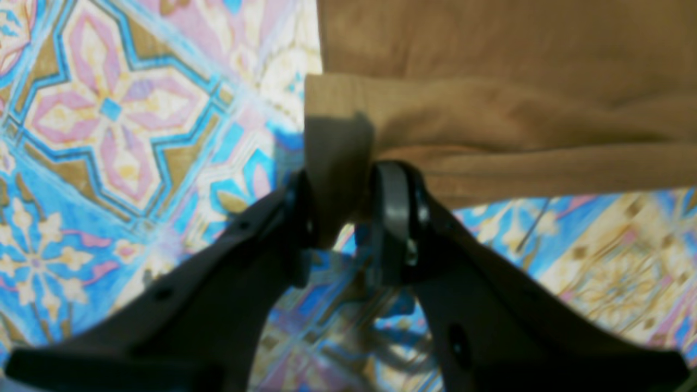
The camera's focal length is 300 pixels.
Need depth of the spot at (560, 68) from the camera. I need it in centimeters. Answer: 13.7 centimeters
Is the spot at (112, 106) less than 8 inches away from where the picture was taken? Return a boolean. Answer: true
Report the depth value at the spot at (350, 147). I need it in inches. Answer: 5.0 inches
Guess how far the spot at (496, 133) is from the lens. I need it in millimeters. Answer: 135 millimeters
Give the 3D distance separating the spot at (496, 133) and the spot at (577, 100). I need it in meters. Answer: 0.042 meters
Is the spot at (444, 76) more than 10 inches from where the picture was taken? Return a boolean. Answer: false
